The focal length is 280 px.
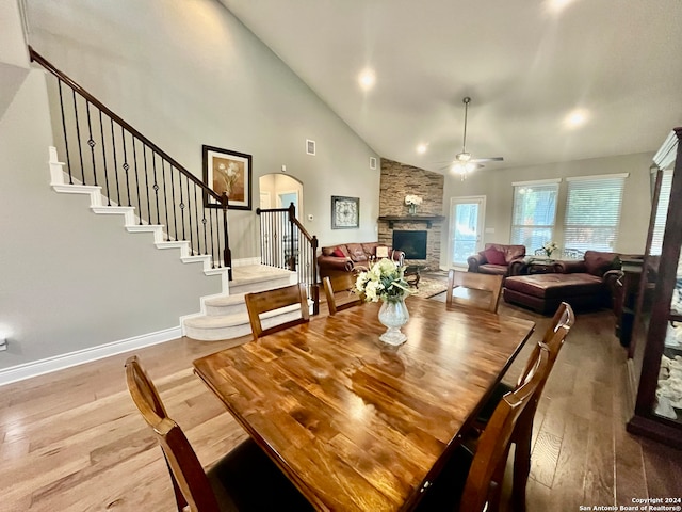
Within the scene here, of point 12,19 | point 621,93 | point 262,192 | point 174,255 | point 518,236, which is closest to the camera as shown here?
point 12,19

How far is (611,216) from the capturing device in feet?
18.0

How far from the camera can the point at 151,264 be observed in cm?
305

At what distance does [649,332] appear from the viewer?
1.82 meters

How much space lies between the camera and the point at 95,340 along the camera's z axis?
276 centimetres

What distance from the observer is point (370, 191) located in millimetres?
7426

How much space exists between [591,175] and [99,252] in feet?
26.6

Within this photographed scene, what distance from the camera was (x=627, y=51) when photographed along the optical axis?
3203mm

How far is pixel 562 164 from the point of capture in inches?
238

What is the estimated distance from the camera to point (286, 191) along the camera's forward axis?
7.75 meters

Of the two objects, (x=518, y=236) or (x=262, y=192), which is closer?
(x=518, y=236)

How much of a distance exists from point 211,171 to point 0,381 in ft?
10.8

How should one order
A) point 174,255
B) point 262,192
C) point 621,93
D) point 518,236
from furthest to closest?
point 262,192 > point 518,236 > point 621,93 > point 174,255

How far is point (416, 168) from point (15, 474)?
322 inches

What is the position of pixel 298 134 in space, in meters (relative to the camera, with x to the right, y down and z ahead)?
(-0.83, -2.39, 5.57)

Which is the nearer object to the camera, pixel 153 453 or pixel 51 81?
pixel 153 453

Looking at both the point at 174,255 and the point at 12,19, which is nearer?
the point at 12,19

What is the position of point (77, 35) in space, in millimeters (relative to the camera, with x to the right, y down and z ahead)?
(-3115, -2599, 3332)

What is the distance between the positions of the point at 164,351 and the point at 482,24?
5.09m

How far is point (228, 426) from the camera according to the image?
6.18 feet

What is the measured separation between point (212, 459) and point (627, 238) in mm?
7270

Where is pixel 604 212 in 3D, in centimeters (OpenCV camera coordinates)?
(519, -85, 555)

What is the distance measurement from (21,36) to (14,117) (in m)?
0.97
